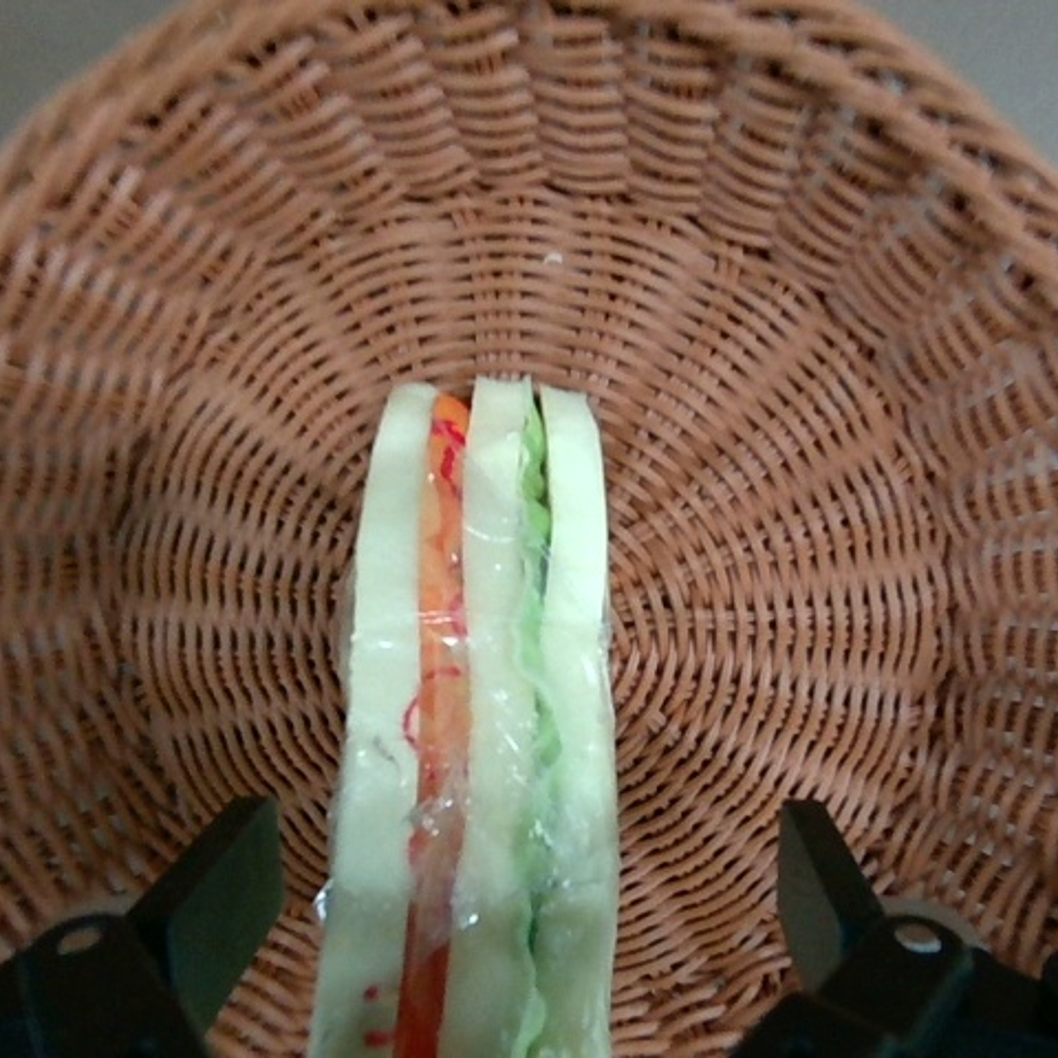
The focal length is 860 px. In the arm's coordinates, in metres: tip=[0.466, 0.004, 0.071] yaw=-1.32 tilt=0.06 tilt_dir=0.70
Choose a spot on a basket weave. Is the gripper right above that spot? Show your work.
Basket weave: pixel (913, 549)
Where the gripper would land: (535, 814)
Gap right in the image ≈ 0.091 m
Gap up in the image ≈ 0.042 m
Image right, in the arm's axes = (cos(yaw), sin(yaw)) = (cos(-1.32), sin(-1.32)) = (0.248, -0.969)
Image up, in the arm's axes = (-sin(yaw), cos(yaw)) = (0.969, 0.248)
Move = gap right × image right + gap up × image up = 0.091 × (0.248, -0.969) + 0.042 × (0.969, 0.248) = (0.063, -0.078) m
Target = tip + move = (0.466, 0.004) + (0.063, -0.078) = (0.529, -0.074) m
Length of the move = √(0.063² + (-0.078)²) = 0.100 m
Lined up (within 0.02 m)? 0.100 ≥ 0.02, so no
